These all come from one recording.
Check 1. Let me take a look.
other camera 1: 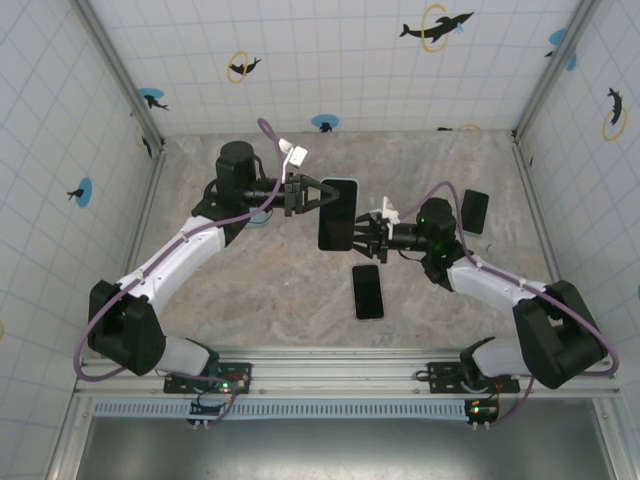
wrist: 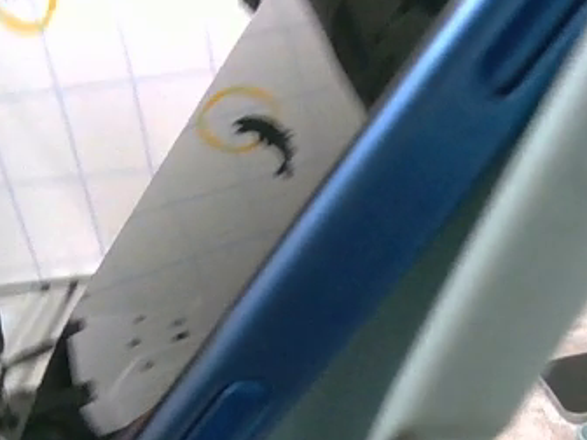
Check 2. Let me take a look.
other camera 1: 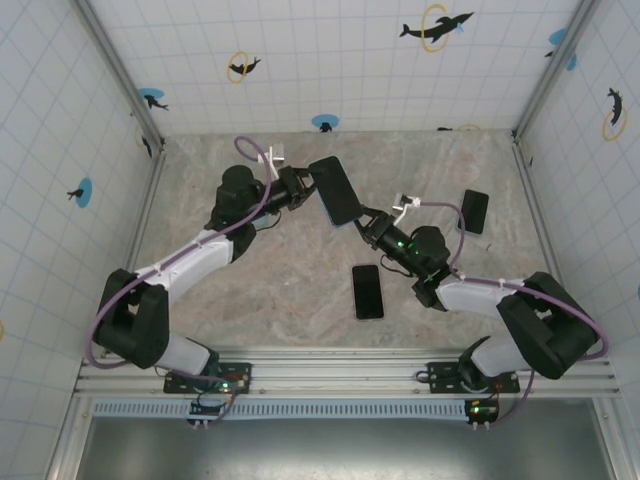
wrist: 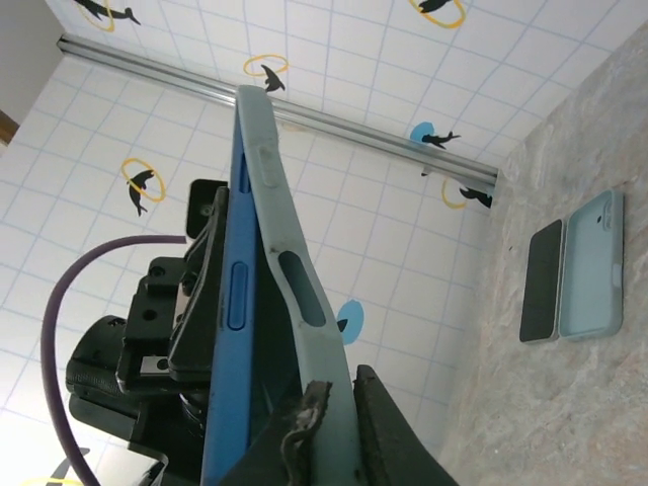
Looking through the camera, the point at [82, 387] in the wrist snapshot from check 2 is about 25 centimeters away.
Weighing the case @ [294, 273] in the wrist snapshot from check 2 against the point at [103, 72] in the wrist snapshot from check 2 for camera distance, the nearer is the case @ [294, 273] in the wrist snapshot from check 2.
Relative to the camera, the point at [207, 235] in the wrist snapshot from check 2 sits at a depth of 18 centimeters.
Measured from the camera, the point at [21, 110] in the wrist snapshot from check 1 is 69 centimeters away.
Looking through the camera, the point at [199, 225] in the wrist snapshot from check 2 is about 24 centimeters away.
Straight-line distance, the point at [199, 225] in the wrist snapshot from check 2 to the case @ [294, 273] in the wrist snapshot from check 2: 16 centimeters.
